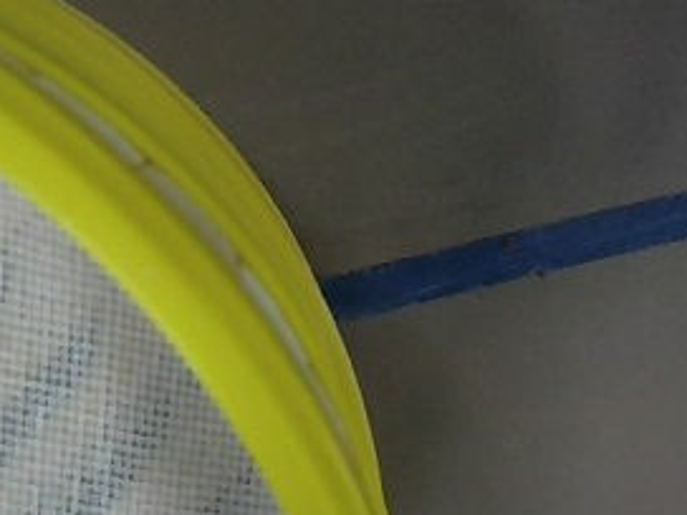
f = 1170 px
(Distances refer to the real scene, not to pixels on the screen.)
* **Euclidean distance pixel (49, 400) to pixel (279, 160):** 101 mm
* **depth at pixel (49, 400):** 150 mm
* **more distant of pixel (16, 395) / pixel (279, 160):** Pixel (279, 160)
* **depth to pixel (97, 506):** 152 mm
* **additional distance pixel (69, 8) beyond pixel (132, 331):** 77 mm
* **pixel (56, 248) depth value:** 144 mm
